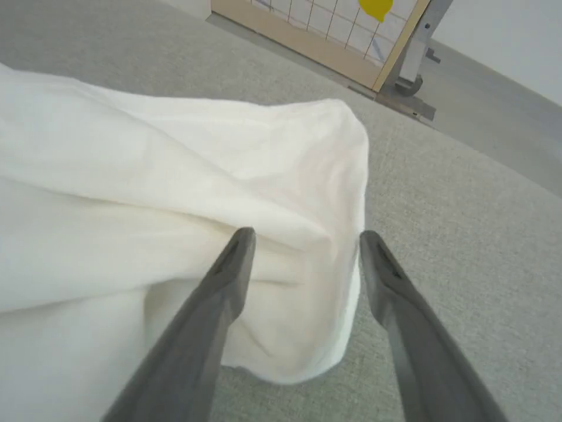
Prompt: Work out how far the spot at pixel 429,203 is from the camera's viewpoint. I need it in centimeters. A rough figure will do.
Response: about 20 cm

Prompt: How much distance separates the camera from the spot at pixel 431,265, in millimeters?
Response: about 182 mm

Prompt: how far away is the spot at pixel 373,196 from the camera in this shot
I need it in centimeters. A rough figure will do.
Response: about 19 cm

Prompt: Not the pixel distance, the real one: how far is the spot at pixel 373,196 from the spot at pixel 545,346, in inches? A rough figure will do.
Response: about 6 in

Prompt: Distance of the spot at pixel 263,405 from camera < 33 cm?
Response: yes

